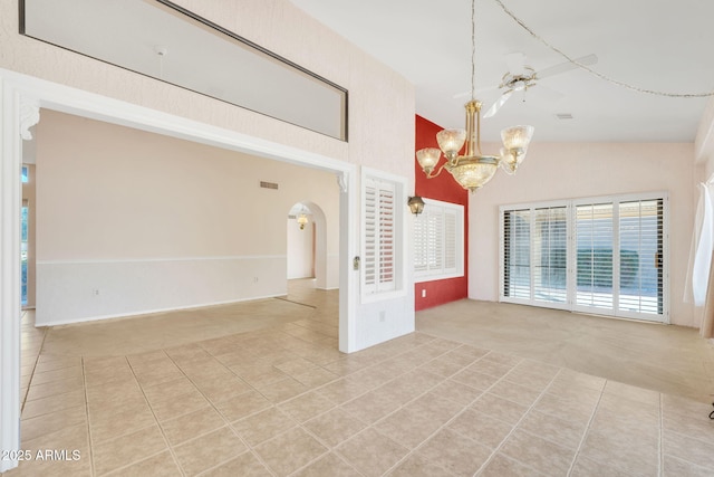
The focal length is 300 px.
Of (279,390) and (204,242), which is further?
(204,242)

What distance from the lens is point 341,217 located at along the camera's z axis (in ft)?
12.1

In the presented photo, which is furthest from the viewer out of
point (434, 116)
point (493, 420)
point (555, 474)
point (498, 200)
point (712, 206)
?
point (498, 200)

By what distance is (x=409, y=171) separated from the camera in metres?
4.50

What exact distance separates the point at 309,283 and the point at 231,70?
7.52 metres

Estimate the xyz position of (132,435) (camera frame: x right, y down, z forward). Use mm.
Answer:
(-1523, 1331, 2064)

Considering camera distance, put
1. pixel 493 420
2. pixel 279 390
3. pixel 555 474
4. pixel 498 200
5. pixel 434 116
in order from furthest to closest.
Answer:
pixel 498 200 > pixel 434 116 > pixel 279 390 > pixel 493 420 > pixel 555 474

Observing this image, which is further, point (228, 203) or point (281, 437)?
point (228, 203)

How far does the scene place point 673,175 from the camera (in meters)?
4.90

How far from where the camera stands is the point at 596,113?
163 inches

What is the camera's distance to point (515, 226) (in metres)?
6.59

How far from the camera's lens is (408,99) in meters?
4.51

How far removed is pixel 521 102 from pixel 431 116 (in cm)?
192

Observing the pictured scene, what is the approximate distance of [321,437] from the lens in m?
2.06

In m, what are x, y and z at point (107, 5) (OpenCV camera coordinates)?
(-1.89, -1.77, 2.31)

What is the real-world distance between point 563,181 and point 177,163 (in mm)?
7535

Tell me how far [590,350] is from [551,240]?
111 inches

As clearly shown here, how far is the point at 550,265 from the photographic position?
19.9 feet

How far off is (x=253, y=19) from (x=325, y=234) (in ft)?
20.3

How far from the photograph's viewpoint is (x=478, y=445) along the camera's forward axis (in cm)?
200

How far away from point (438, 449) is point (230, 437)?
1.38m

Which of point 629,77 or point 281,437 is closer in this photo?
point 281,437

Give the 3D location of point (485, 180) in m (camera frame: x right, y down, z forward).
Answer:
(1.05, -0.47, 2.48)
